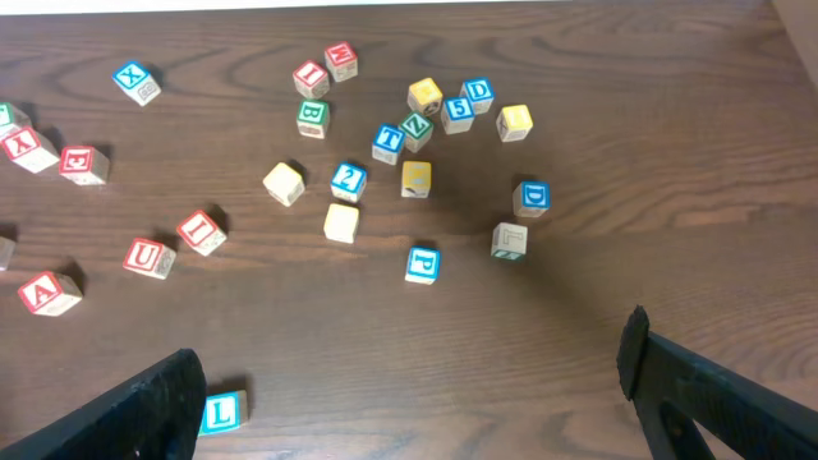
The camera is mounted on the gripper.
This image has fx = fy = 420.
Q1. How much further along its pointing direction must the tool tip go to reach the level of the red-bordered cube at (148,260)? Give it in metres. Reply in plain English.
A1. For the fingertips to be even with the red-bordered cube at (148,260), the arm must advance 0.28 m.

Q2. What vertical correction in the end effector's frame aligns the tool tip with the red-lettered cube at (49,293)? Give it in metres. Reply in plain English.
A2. The gripper's vertical error to the red-lettered cube at (49,293), expressed in its own frame, is 0.14 m down.

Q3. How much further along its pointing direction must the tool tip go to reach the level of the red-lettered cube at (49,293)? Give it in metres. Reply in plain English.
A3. For the fingertips to be even with the red-lettered cube at (49,293), the arm must advance 0.25 m.

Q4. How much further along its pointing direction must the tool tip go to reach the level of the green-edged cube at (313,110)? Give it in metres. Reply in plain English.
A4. For the fingertips to be even with the green-edged cube at (313,110), the arm must advance 0.41 m.

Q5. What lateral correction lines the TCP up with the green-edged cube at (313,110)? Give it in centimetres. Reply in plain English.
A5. The horizontal offset in the image from the tool tip to the green-edged cube at (313,110) is 11 cm to the left.

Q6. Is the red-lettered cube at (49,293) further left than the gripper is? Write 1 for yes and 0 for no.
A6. 1

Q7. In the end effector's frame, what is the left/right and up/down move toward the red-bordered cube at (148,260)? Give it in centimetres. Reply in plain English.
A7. In gripper coordinates, pointing the fingers straight at the red-bordered cube at (148,260) calls for a shift of 25 cm to the left and 12 cm down.

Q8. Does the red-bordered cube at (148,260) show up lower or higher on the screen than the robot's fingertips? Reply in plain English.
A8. The red-bordered cube at (148,260) is higher in the image.

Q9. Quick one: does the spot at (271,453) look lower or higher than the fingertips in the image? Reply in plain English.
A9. In the image, the spot at (271,453) appears lower than the fingertips.

